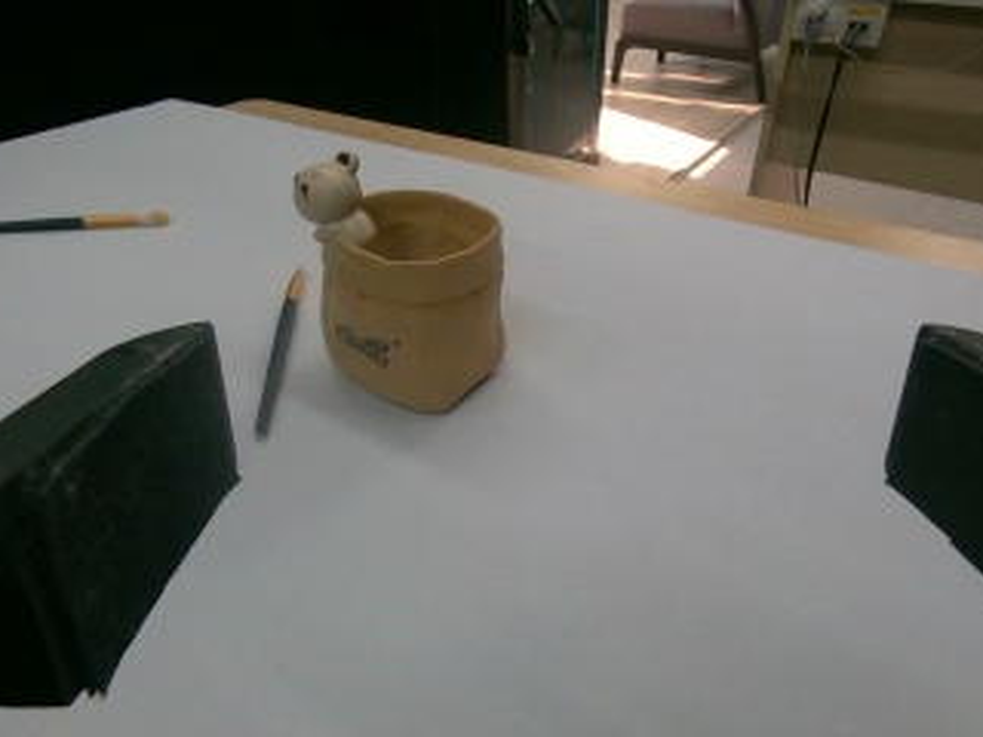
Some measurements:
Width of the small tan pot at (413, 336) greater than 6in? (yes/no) No.
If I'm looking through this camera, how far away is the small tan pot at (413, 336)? About 27.6cm.
